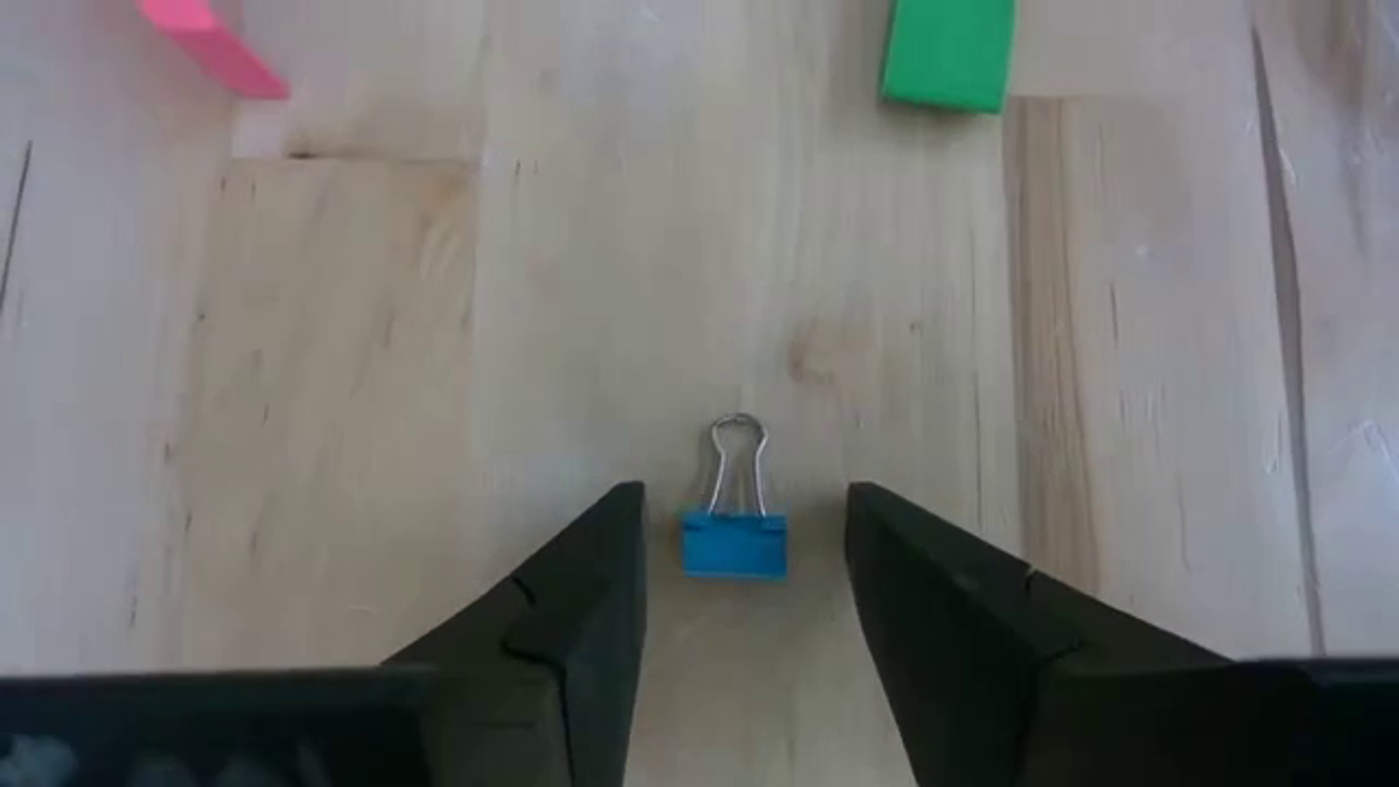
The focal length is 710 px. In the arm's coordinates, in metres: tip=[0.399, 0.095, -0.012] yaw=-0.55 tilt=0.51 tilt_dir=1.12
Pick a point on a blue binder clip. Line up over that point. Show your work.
Blue binder clip: pixel (735, 536)
Spot straight below the gripper: (764, 508)
Error right in the image ≈ -0.005 m
Error up in the image ≈ -0.004 m
Image right, in the arm's axes = (cos(yaw), sin(yaw)) = (cos(-0.55), sin(-0.55)) = (0.853, -0.523)
Image up, in the arm's axes = (-sin(yaw), cos(yaw)) = (0.523, 0.853)
Move = error right × image right + error up × image up = -0.005 × (0.853, -0.523) + (-0.004) × (0.523, 0.853) = (-0.006, -0.001) m
New position = tip + move = (0.399, 0.095) + (-0.006, -0.001) = (0.393, 0.094) m
Length of the move = √((-0.006)² + (-0.001)²) = 0.006 m
Lined up before moving (within 0.02 m)? 0.006 < 0.02, so yes
